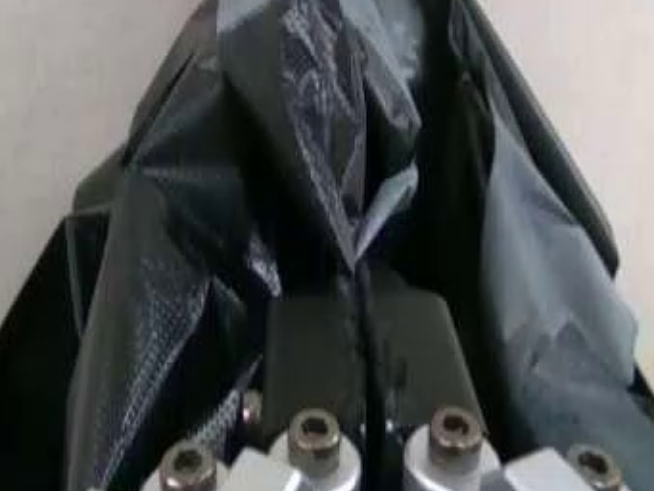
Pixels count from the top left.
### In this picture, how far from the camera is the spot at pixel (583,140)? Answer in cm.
Close to 40.5 centimetres.

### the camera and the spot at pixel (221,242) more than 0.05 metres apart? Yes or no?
yes

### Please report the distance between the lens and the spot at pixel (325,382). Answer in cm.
Somewhere near 9.8 centimetres.

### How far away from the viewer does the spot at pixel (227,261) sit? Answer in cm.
It's about 12.4 centimetres away.

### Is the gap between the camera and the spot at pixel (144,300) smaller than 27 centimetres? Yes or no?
yes

